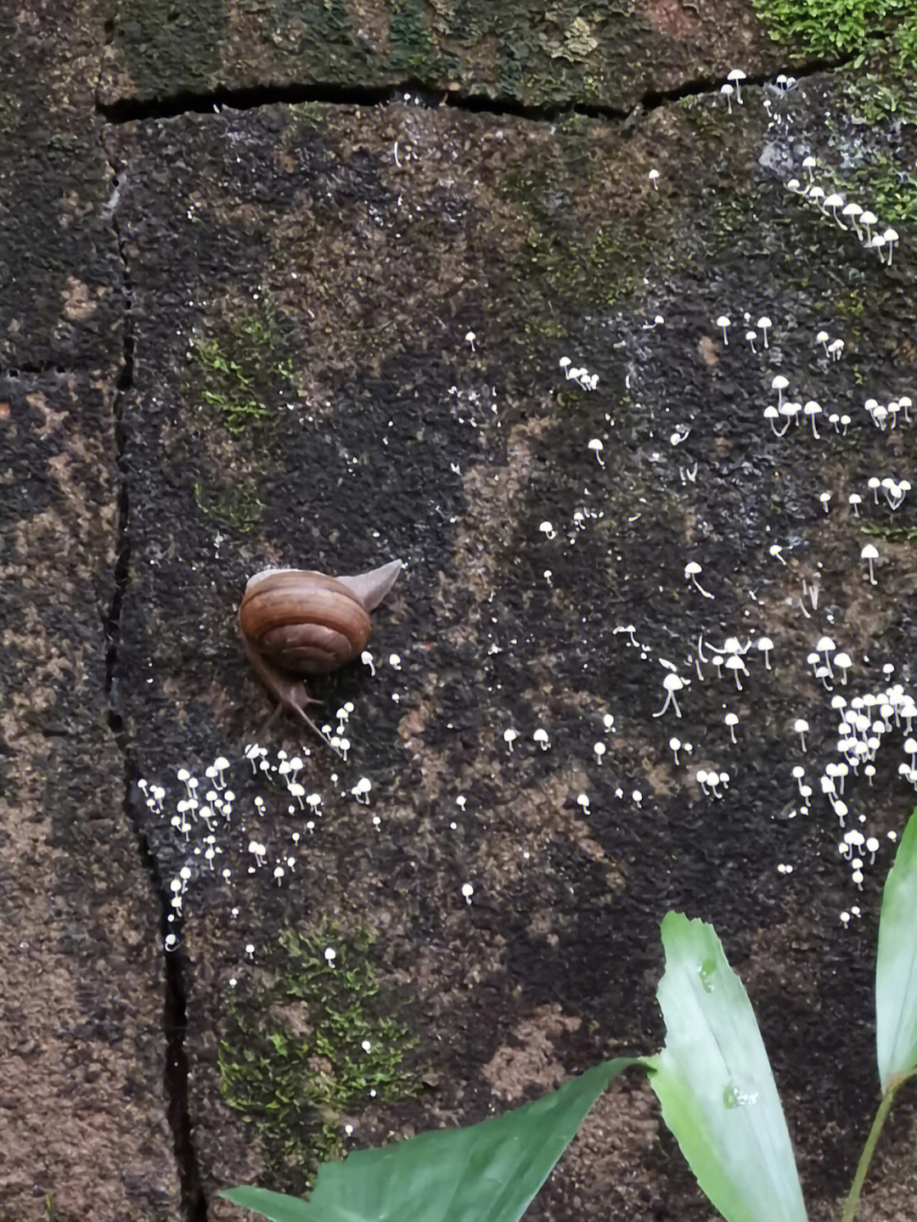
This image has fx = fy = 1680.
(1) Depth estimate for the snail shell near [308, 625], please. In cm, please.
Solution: Looks like 38.8 centimetres.
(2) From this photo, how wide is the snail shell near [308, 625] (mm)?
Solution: It's about 28 millimetres across.
